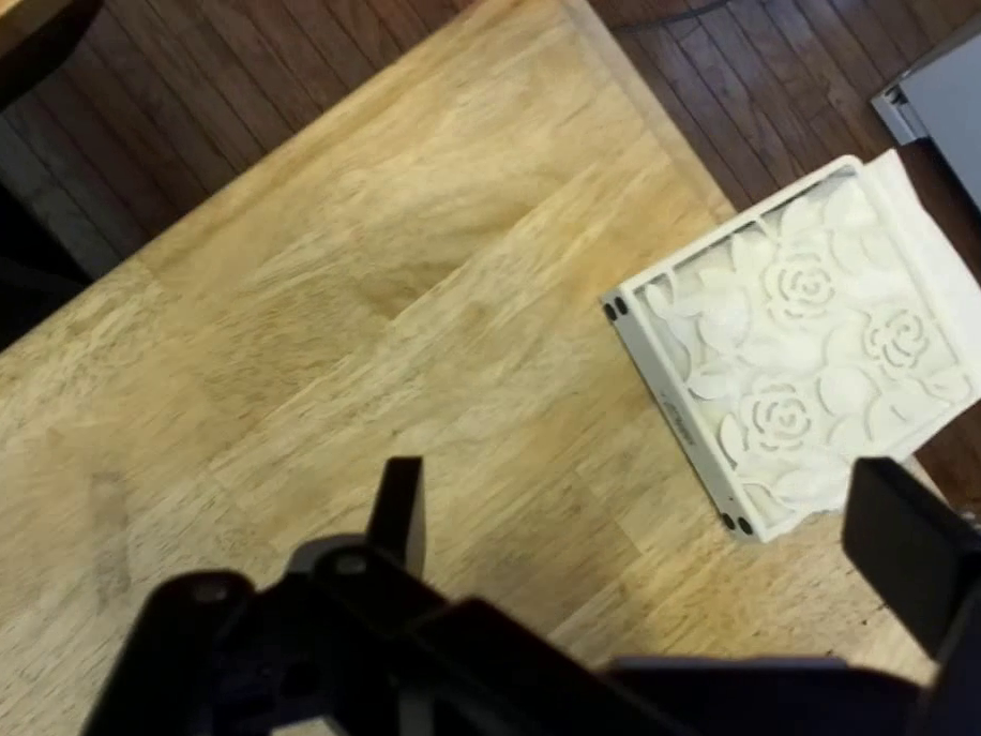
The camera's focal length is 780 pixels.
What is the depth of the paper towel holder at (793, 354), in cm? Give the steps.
Actual size ≈ 19.1 cm
Edge pixels: (672, 429), (962, 260)
Size in the image = √((962 − 672)² + (429 − 260)²) = 336 px
Distance = focal length × actual size ÷ size in the image = 780 × 19.1 ÷ 336 = 44.3 cm
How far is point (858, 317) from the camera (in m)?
0.428
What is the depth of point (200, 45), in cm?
130.6
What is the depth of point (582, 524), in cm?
44.2
